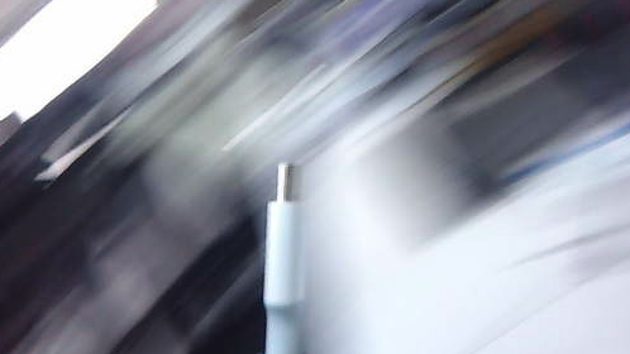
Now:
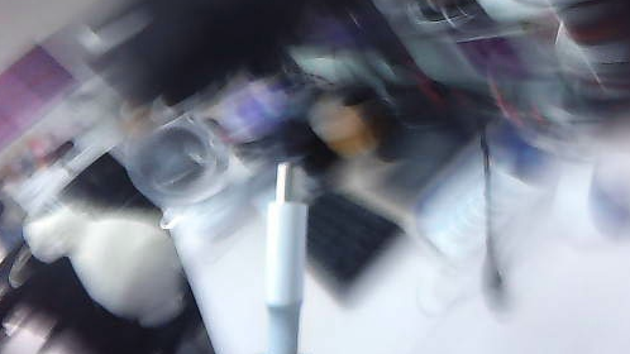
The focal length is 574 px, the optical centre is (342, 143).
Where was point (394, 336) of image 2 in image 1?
[491, 274]
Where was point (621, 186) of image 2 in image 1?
out of view
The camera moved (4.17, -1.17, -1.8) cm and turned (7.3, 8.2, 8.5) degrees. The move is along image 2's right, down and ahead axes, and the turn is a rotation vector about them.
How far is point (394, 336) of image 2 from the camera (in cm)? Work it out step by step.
Same point in image 1: (491, 274)
Lens distortion: small
Without the rotation = (491, 274) rotated by (-7.3, -8.2, -8.5) degrees = (433, 330)
Shift in x = 433 - 394 = 39 px
Pixels from centre = 433 - 342 = 91 px
Depth = (focal length * move right - pixels from centre * move ahead) / shift = (574 * 4.17 - 91 * (-1.8)) / 39 = (2393.58 - (-163.8)) / 39 = 2557.38 / 39 = 65.6 cm
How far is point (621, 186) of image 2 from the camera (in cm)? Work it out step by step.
Same point in image 1: out of view, so can't triangulate
Depth by eye ≈ 59.3 cm
